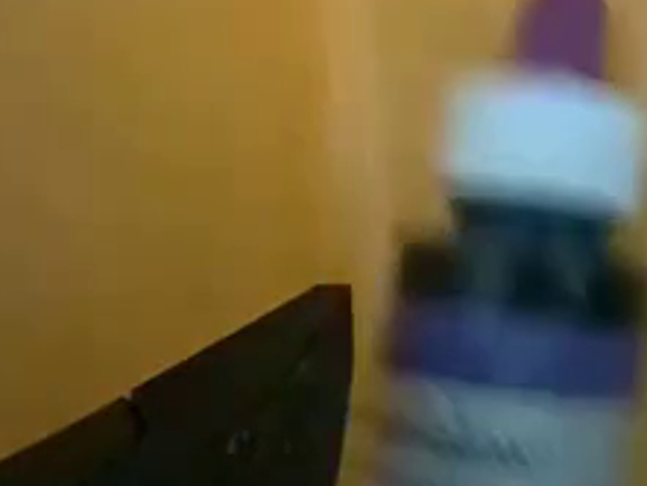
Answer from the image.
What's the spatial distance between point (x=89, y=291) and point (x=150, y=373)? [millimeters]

Looks like 13mm.

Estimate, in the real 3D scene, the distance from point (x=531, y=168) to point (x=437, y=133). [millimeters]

Best guess: 38mm.

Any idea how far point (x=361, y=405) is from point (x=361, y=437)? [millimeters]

They're about 5mm apart.

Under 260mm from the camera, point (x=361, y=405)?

Yes

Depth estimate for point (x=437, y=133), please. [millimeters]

About 146mm from the camera.

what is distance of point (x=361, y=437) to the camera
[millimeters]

Maybe 141mm.

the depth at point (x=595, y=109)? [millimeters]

111mm.

